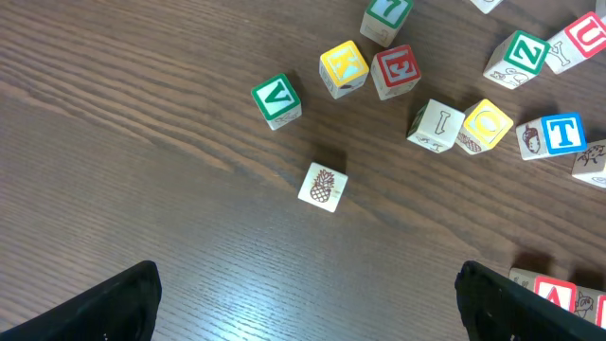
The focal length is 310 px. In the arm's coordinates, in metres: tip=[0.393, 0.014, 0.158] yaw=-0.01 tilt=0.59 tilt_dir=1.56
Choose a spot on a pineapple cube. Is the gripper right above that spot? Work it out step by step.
Pineapple cube: pixel (324, 187)
Where the gripper would land: (303, 237)
Error right in the image ≈ 0.016 m
Error up in the image ≈ 0.040 m
Image right, in the arm's axes = (cos(yaw), sin(yaw)) = (cos(-0.01), sin(-0.01)) = (1.000, -0.010)
Image up, in the arm's axes = (-sin(yaw), cos(yaw)) = (0.010, 1.000)
Move = error right × image right + error up × image up = 0.016 × (1.000, -0.010) + 0.040 × (0.010, 1.000) = (0.016, 0.040) m
Goal = tip + move = (0.393, 0.014) + (0.016, 0.040) = (0.409, 0.054) m
Length of the move = √(0.016² + 0.040²) = 0.043 m
Lined up (within 0.02 m)? 0.043 ≥ 0.02, so no
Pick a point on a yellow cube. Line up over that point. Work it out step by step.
Yellow cube: pixel (343, 69)
Where the gripper would land: (303, 237)
Error right in the image ≈ 0.030 m
Error up in the image ≈ 0.132 m
Image right, in the arm's axes = (cos(yaw), sin(yaw)) = (cos(-0.01), sin(-0.01)) = (1.000, -0.010)
Image up, in the arm's axes = (-sin(yaw), cos(yaw)) = (0.010, 1.000)
Move = error right × image right + error up × image up = 0.030 × (1.000, -0.010) + 0.132 × (0.010, 1.000) = (0.031, 0.132) m
Goal = tip + move = (0.393, 0.014) + (0.031, 0.132) = (0.424, 0.146) m
Length of the move = √(0.031² + 0.132²) = 0.136 m
Lined up already (within 0.02 m)? 0.136 ≥ 0.02, so no
